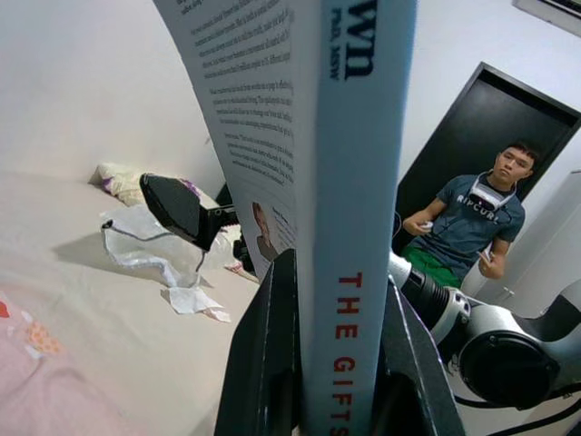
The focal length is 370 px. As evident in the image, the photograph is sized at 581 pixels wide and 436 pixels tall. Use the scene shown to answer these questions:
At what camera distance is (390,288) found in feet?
0.269

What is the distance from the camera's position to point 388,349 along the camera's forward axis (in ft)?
0.223

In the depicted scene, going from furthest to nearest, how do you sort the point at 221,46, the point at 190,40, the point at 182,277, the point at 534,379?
the point at 182,277 > the point at 534,379 > the point at 190,40 > the point at 221,46

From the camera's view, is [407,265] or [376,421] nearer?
[376,421]

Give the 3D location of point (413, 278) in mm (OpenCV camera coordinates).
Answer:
(102, 51, 307)

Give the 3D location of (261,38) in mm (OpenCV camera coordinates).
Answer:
(-7, -41, 84)

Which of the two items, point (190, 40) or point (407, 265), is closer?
point (190, 40)

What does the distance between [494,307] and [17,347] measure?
1.789 ft

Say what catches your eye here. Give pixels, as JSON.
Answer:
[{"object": "seated person", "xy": [467, 227]}]

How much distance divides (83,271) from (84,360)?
26.1 cm

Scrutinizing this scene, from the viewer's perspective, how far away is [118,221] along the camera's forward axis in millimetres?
801

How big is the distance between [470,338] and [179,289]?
0.711 m

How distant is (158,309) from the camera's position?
0.797m

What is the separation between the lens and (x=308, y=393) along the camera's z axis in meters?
0.065

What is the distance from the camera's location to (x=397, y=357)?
67mm

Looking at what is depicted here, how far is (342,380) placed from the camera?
6.4cm

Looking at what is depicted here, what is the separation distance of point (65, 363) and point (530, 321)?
0.570 m

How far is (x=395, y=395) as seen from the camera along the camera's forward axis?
0.063 metres
